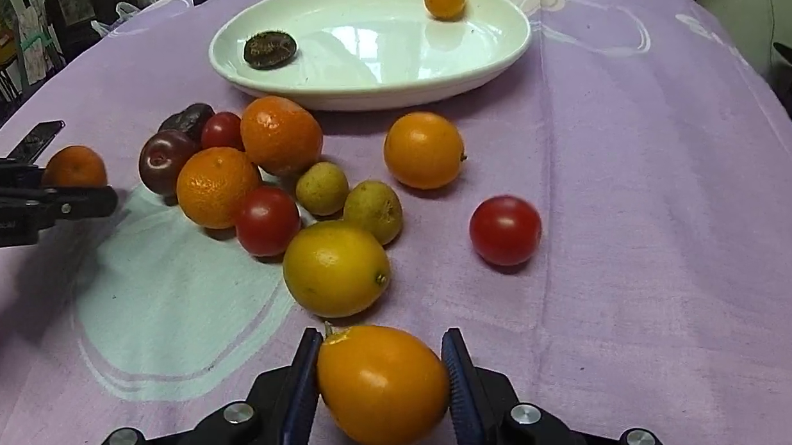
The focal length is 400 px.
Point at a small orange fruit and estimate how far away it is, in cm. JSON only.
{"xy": [425, 157], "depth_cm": 17.8}
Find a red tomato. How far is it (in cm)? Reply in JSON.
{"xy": [503, 223], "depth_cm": 15.3}
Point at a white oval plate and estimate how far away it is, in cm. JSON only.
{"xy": [372, 47], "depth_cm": 29.5}
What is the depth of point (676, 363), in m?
0.124
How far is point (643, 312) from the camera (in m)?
0.141
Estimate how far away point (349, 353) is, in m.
0.097
